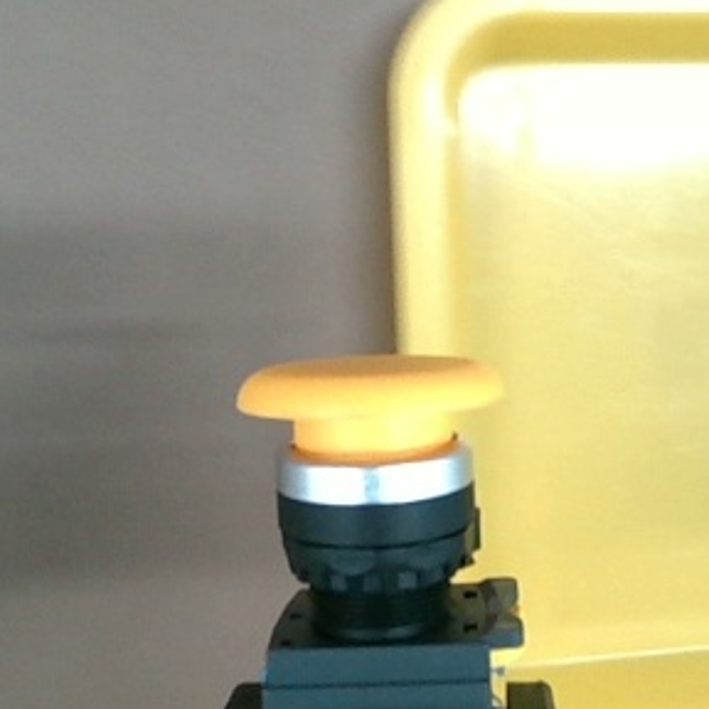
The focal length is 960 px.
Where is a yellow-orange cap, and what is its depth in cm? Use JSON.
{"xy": [380, 407], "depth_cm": 13.3}
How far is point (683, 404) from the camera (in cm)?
34.3
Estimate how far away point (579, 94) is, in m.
0.314
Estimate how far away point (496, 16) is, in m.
0.279
